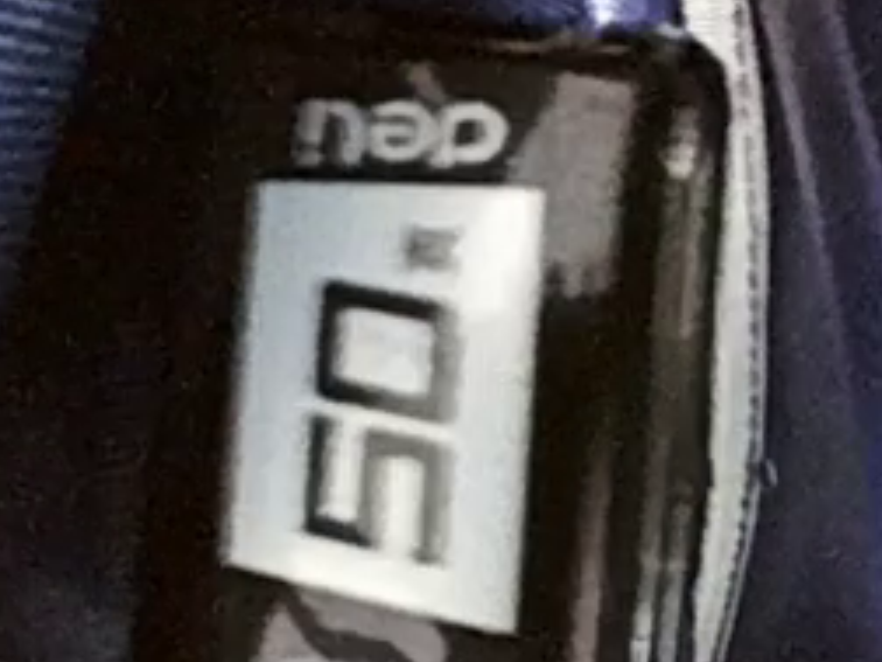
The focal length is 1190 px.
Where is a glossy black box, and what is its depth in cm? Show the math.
Position in the image: (411, 562)
Endpoints: (145, 564), (681, 618)
Apparent size = sqrt((681 - 145)^2 + (618 - 564)^2) = 539 px
Actual size: about 3.3 cm
Distance from the camera = focal length * actual size / apparent size = 1190 * 3.3 / 539 = 7.3 cm
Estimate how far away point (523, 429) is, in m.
0.07
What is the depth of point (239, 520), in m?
0.07
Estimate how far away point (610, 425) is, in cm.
6.8
